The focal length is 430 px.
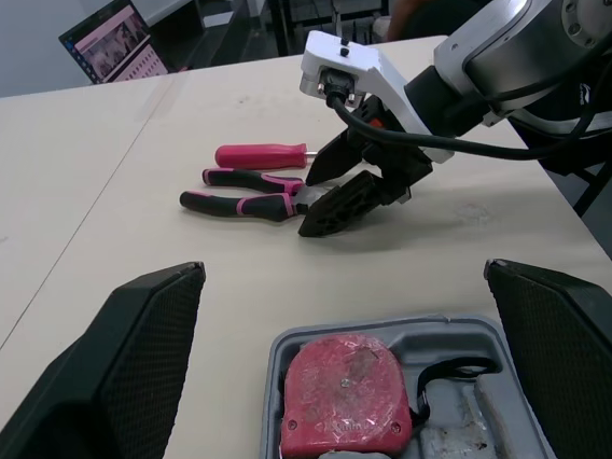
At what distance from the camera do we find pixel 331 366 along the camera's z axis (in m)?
0.204

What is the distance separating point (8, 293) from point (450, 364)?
1.040 ft

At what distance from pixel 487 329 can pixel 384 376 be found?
6.0 cm

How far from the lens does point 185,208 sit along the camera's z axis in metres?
0.364

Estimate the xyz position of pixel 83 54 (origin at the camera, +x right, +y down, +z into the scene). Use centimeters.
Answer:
(-44.1, -34.6, 84.4)

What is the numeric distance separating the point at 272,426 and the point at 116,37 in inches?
39.79

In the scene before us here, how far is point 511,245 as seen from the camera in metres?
0.273

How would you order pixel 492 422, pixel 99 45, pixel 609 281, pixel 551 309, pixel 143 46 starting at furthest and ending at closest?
pixel 143 46 > pixel 99 45 > pixel 609 281 > pixel 492 422 > pixel 551 309

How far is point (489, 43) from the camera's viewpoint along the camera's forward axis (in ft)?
0.779

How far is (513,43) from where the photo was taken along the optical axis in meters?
0.228

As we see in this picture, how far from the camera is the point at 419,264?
0.271 meters

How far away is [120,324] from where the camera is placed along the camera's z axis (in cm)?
6.6

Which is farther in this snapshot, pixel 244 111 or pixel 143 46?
pixel 143 46

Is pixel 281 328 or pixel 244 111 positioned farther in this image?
pixel 244 111

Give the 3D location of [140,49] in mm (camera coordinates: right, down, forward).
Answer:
(-402, -437, 1035)

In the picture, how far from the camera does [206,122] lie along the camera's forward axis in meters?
0.499

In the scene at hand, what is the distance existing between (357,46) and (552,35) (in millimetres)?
107

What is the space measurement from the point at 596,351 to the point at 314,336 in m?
0.172

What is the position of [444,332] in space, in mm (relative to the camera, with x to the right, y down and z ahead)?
(70, 53, 214)

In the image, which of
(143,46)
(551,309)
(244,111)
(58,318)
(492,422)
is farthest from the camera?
(143,46)

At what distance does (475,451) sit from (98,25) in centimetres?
103.4

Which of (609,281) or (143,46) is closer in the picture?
(609,281)

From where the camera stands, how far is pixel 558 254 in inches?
10.27
